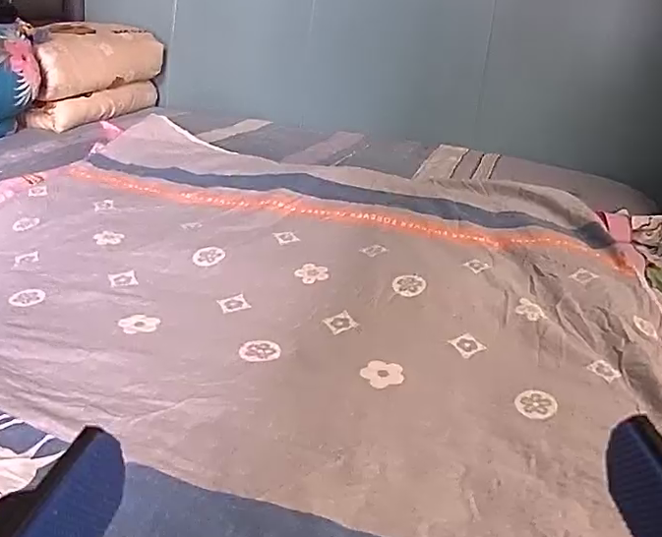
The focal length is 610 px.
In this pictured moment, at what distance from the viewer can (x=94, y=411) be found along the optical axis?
508 mm

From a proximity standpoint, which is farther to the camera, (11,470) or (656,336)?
(656,336)

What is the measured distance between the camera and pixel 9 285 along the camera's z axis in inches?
28.14

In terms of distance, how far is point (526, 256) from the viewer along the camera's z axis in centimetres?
87.3

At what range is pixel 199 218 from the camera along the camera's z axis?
3.146ft

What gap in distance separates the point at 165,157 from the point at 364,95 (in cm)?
91.4

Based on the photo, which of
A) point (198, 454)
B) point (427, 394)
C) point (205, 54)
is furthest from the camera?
point (205, 54)

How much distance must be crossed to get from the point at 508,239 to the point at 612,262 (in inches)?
6.77

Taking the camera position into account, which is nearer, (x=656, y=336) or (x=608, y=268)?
(x=656, y=336)

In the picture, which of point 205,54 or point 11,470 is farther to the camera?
point 205,54

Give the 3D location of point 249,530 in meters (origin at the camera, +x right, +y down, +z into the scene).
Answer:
(-0.059, 0.186, 0.399)

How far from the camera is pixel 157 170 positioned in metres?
1.147

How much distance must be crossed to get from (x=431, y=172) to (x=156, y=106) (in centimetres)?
125.3

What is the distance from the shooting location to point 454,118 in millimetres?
1836

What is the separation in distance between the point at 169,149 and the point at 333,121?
873 millimetres

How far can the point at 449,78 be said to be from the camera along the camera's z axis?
180.2 cm

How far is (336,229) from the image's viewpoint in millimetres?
943

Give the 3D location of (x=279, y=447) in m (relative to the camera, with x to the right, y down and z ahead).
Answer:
(-0.044, 0.151, 0.493)

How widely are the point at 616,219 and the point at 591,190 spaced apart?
1.842ft

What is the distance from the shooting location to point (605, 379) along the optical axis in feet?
1.993

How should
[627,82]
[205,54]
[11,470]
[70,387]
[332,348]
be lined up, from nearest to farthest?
[11,470], [70,387], [332,348], [627,82], [205,54]

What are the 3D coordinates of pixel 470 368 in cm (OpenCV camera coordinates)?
(14.8, 10.7, 62.6)

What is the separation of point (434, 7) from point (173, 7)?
3.299 ft
